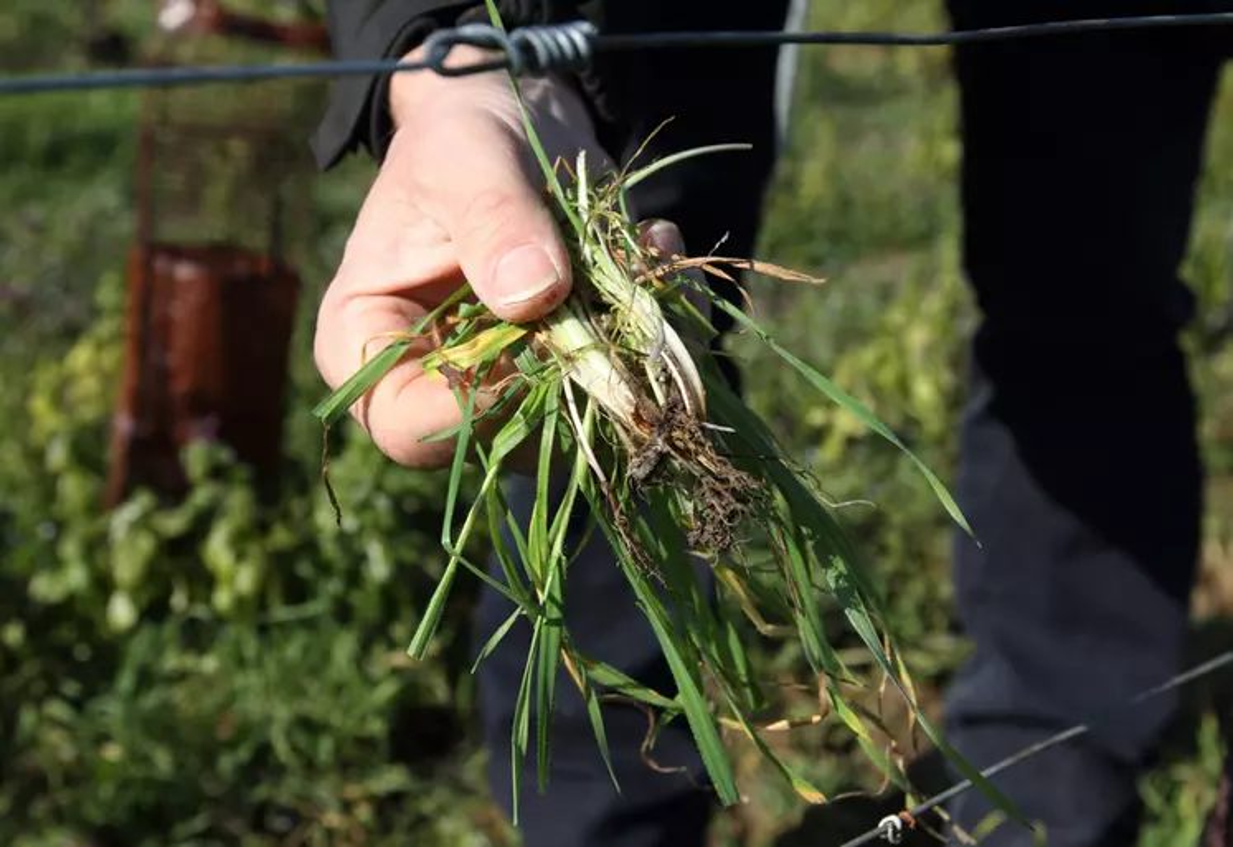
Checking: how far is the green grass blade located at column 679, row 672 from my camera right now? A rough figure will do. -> 770 mm
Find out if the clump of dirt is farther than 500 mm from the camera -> yes
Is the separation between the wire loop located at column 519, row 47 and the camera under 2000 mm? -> yes
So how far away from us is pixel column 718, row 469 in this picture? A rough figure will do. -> 768 mm
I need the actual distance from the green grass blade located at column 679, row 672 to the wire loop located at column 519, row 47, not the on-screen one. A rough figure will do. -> 218 mm
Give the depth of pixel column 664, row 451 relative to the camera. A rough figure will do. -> 761 mm
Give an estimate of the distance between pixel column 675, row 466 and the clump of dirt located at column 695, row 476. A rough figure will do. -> 8 mm
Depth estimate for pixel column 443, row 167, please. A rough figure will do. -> 814 mm
